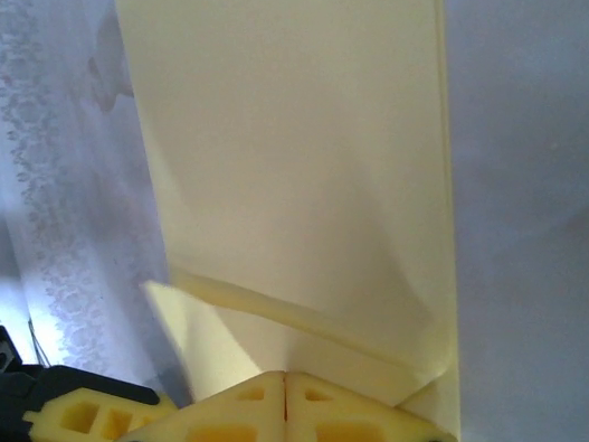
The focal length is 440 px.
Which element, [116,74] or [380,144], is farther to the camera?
[116,74]

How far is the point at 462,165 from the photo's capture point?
56 mm

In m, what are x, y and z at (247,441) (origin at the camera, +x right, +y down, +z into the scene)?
(-0.008, 0.036, 0.070)

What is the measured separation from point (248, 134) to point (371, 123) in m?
0.033

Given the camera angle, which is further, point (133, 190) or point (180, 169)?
point (133, 190)

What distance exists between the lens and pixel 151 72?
0.394 feet

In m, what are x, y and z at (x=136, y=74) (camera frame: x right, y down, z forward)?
(-0.046, -0.043, 0.128)

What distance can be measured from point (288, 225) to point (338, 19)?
3.9 centimetres

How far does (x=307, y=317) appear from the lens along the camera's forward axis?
0.090 meters

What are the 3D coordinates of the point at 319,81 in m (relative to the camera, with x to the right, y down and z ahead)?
(0.004, -0.023, 0.073)

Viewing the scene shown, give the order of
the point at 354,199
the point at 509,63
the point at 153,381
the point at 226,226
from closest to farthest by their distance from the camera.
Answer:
the point at 509,63, the point at 354,199, the point at 226,226, the point at 153,381

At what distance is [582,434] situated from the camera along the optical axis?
0.051 metres

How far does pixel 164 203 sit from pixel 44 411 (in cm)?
7.6

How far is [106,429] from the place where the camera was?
13.7cm

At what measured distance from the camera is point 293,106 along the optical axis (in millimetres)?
79

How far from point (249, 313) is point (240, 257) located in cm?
1.4

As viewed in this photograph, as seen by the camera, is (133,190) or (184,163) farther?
(133,190)

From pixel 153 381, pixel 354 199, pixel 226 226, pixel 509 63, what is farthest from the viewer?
pixel 153 381

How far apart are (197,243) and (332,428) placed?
0.067 metres

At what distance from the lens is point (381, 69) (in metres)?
0.063

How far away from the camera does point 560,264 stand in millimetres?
49

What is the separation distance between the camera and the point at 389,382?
7.6cm

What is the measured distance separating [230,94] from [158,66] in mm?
36
